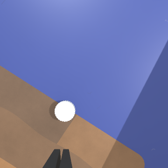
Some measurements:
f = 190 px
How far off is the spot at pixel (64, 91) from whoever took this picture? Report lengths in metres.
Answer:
0.260 metres.
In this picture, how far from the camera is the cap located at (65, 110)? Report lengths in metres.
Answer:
0.248 metres.
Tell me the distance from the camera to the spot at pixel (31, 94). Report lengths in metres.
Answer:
0.260 metres.
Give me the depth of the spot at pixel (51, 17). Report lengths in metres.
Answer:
0.260 metres.
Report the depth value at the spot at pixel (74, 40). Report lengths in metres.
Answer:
0.260 metres.
